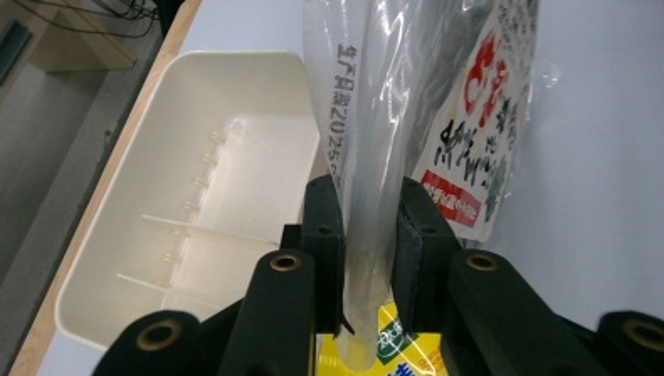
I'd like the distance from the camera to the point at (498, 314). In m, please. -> 0.057 meters
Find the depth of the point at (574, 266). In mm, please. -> 246 millimeters
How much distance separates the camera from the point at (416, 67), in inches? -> 3.0 inches
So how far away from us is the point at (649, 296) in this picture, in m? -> 0.228 meters
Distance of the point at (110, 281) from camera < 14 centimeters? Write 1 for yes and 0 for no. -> 0
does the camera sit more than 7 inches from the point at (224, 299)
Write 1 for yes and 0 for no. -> 1
